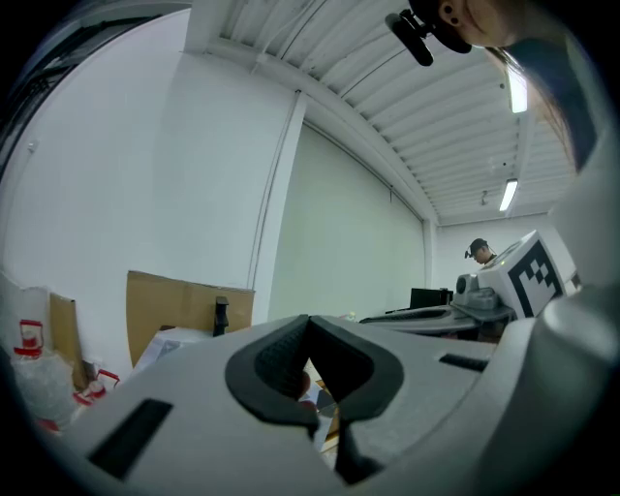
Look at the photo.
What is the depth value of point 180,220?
In camera coordinates, point 180,220 has a depth of 55 centimeters.
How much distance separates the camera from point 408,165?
The estimated depth of point 408,165 from the camera is 212 centimeters.
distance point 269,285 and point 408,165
The vector from point 269,285 to point 408,165 has a length of 292 centimeters.
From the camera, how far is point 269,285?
The distance between the lens and point 269,285 is 75 centimeters.
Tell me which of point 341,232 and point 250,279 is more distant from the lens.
Of the two, point 341,232 and point 250,279, the farther is point 341,232.
